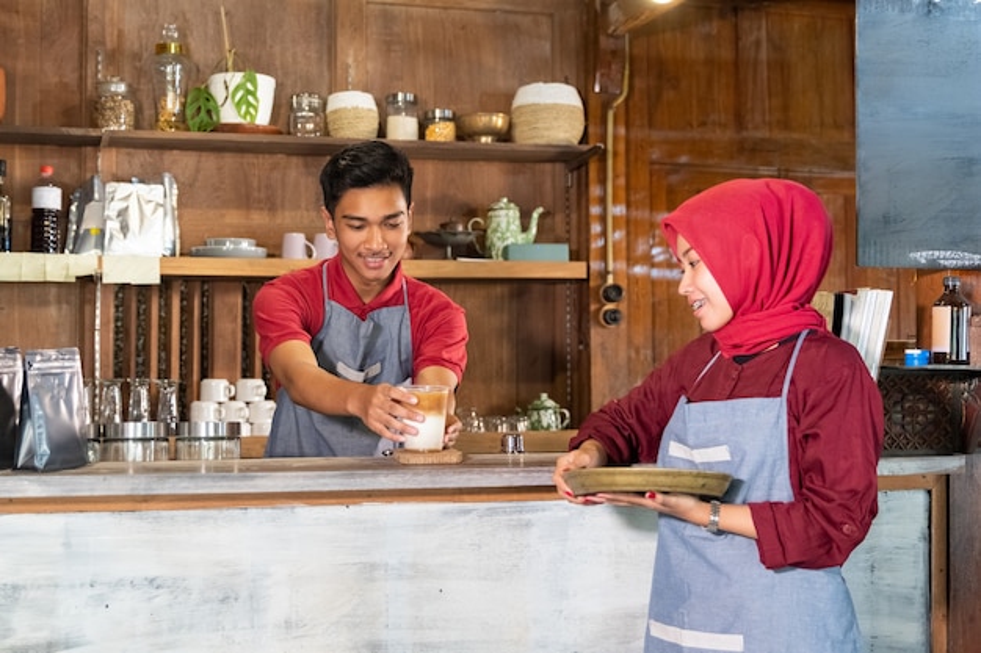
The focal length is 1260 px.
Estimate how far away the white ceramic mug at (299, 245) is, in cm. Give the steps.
Opposite edges: (281, 250), (316, 250)
Actual size ≈ 13.3 cm
Apparent size = 316 - 281 = 35 px
Depth = focal length * actual size / apparent size = 1260 * 13.3 / 35 = 478.8 cm
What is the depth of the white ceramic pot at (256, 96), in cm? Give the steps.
Opposite edges: (207, 83), (276, 83)
Actual size ≈ 26.2 cm
Apparent size = 276 - 207 = 69 px
Depth = focal length * actual size / apparent size = 1260 * 26.2 / 69 = 478.4 cm
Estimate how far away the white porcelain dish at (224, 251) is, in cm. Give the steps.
Opposite edges: (190, 251), (267, 251)
Actual size ≈ 29.0 cm
Apparent size = 267 - 190 = 77 px
Depth = focal length * actual size / apparent size = 1260 * 29.0 / 77 = 474.5 cm
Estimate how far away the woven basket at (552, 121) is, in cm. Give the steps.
Opposite edges: (510, 124), (585, 124)
Actual size ≈ 29.3 cm
Apparent size = 585 - 510 = 75 px
Depth = focal length * actual size / apparent size = 1260 * 29.3 / 75 = 492.2 cm
